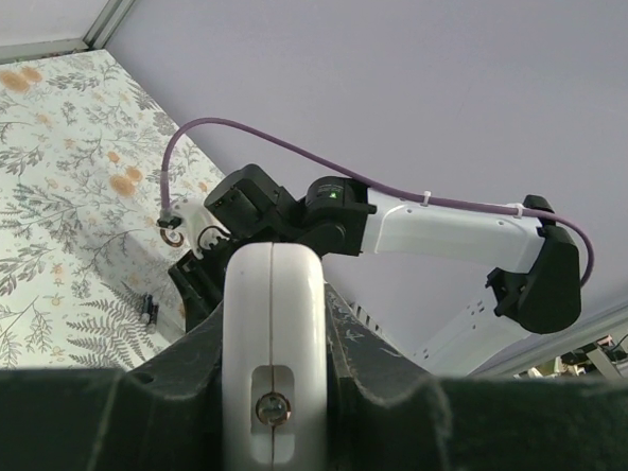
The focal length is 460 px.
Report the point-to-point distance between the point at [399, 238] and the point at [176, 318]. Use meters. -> 0.315 m
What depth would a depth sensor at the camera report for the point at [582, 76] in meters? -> 0.721 m
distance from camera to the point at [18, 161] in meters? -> 0.546 m
